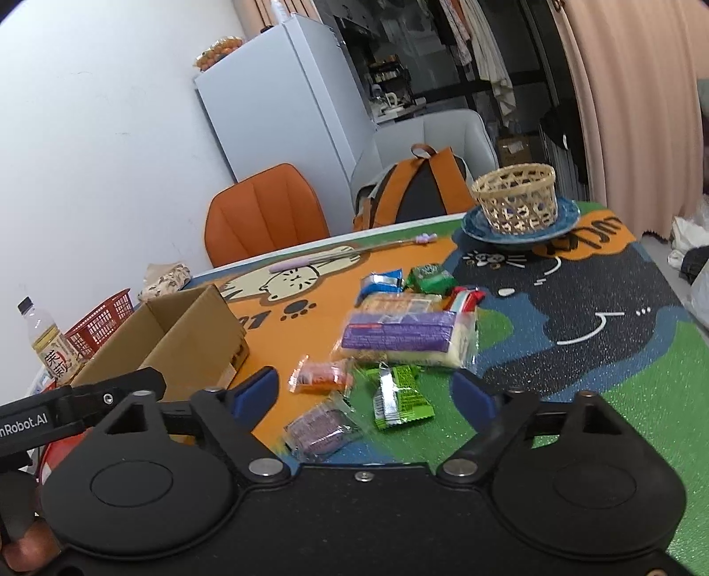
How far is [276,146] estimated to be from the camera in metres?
1.179

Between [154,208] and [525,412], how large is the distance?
4.030ft

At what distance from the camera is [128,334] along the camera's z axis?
0.362 meters

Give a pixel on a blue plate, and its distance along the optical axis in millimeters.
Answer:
[566,221], 339 millimeters

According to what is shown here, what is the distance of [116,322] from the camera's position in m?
0.644

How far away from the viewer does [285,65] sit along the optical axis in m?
0.986

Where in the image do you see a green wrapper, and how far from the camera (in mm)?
(398, 394), 232 mm

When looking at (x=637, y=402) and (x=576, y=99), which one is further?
(x=576, y=99)

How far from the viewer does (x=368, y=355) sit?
0.293 m

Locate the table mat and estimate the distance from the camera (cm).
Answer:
(576, 354), 22.3 cm

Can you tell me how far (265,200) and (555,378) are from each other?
1192 mm

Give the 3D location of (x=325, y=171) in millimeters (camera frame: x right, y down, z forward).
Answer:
(-144, -458, 1195)

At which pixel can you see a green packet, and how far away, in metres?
[430, 277], 0.339 metres

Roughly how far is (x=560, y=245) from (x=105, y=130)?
128.3cm

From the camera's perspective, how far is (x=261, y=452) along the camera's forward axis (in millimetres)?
62

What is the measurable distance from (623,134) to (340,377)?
1659 millimetres

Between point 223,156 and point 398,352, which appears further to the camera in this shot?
point 223,156

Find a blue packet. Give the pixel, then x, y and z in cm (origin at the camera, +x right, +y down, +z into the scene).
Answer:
[380,281], at (1.9, -1.2, 38.1)

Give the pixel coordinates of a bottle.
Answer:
(48, 340)

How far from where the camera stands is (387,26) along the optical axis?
2.502 metres

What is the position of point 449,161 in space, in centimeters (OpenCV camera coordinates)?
(21.3, -32.6, 76.2)

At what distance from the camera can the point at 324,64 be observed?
1.035 m
